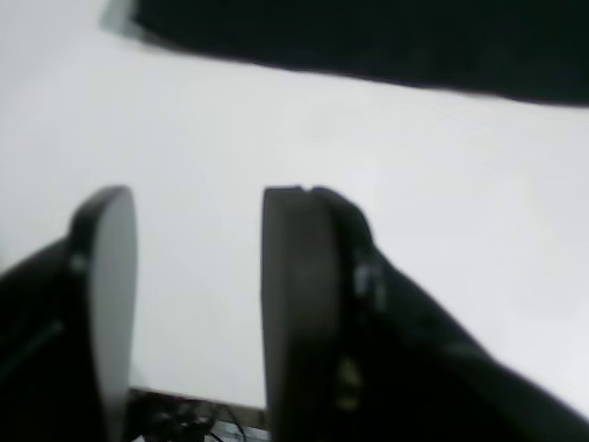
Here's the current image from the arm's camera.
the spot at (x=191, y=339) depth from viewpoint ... 18.3 cm
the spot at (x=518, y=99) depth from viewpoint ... 21.5 cm
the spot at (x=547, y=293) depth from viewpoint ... 20.2 cm
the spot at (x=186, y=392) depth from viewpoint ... 18.0 cm
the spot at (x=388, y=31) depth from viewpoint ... 21.4 cm
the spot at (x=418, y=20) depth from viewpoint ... 21.6 cm
